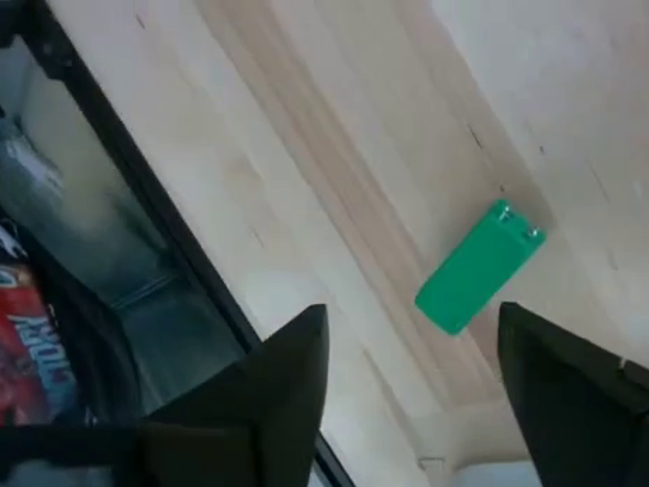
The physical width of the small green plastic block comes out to 0.016 m.
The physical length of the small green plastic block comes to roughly 0.039 m.
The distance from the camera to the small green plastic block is 0.126 m.
